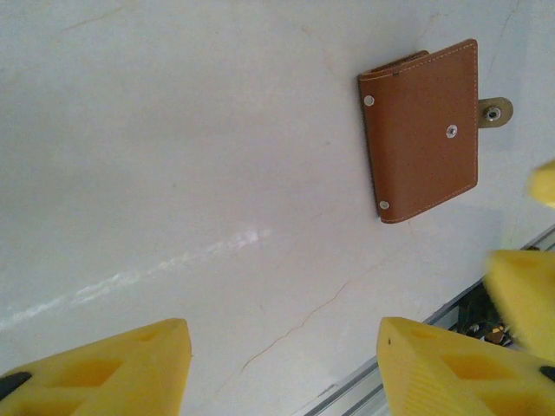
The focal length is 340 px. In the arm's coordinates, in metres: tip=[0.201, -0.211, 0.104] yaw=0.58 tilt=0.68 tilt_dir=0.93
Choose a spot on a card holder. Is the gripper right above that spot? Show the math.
Card holder: at (422, 130)
Spot straight below the gripper: (170, 248)
Gap right in the picture ≈ 0.165 m
Gap up in the picture ≈ 0.052 m
Picture right, in the arm's axes = (cos(yaw), sin(yaw)) = (cos(0.58), sin(0.58)) = (0.836, 0.548)
Picture up, in the arm's axes = (-sin(yaw), cos(yaw)) = (-0.548, 0.836)
Move = gap right × picture right + gap up × picture up = 0.165 × (0.836, 0.548) + 0.052 × (-0.548, 0.836) = (0.109, 0.134) m
New position = tip + move = (0.201, -0.211) + (0.109, 0.134) = (0.310, -0.077) m
Length of the move = √(0.109² + 0.134²) = 0.173 m
Lined up (within 0.02 m)? 0.173 ≥ 0.02, so no
